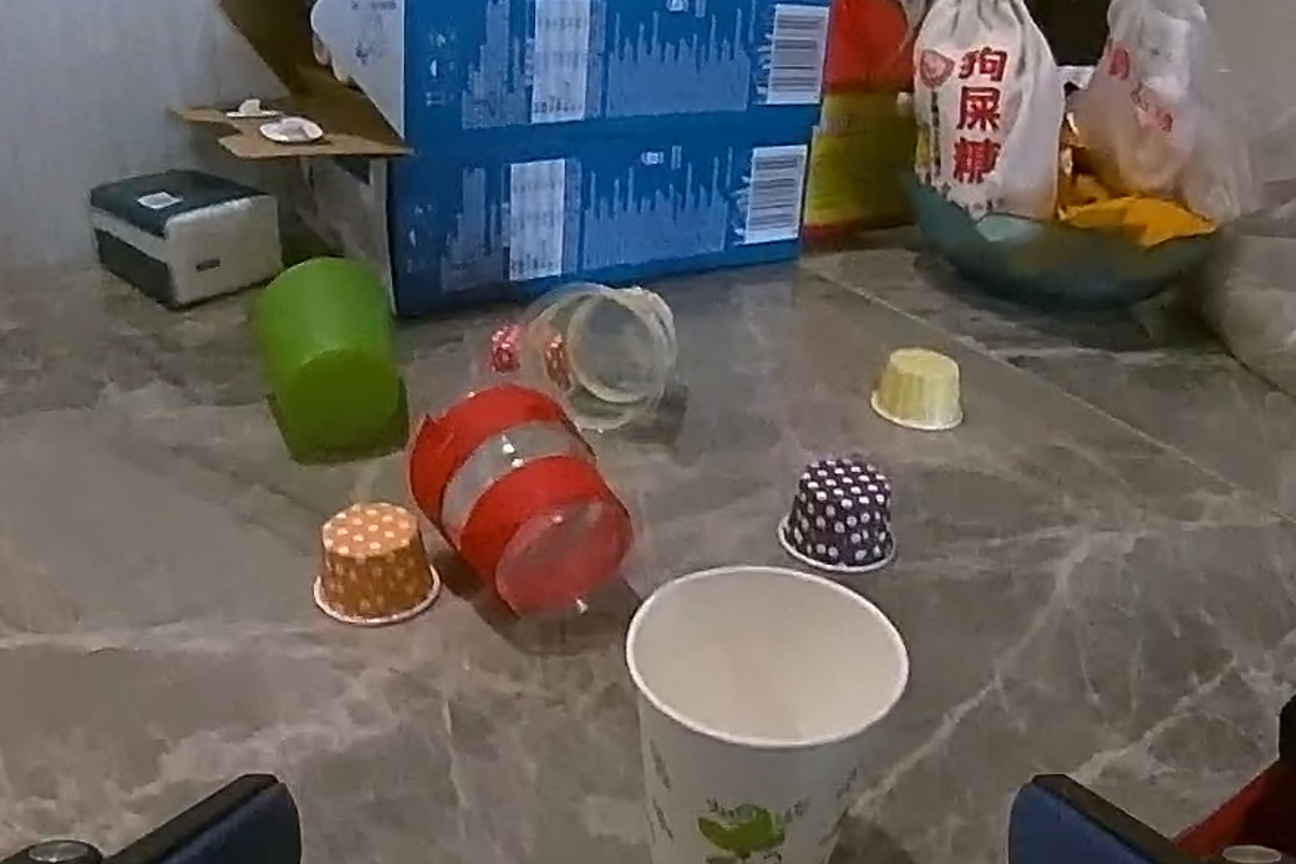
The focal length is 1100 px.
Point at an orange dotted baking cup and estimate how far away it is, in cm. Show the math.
Position in the image: (376, 568)
Edge pixels: (376, 502), (376, 625)
Size in the image = 625 - 502 = 123 px
True size: about 4.7 cm
Distance from the camera = focal length * true size / size in the image = 1100 * 4.7 / 123 = 42.0 cm
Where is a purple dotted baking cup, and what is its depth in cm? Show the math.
Position in the image: (841, 516)
Edge pixels: (785, 515), (892, 515)
Size in the image = 892 - 785 = 107 px
True size: about 4.4 cm
Distance from the camera = focal length * true size / size in the image = 1100 * 4.4 / 107 = 45.2 cm
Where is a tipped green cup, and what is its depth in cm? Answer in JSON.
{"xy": [329, 359], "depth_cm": 48.1}
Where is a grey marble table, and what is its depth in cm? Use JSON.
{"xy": [1096, 550], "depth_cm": 46.5}
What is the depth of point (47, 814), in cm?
30.4
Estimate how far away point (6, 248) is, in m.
0.70
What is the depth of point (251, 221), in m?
0.67
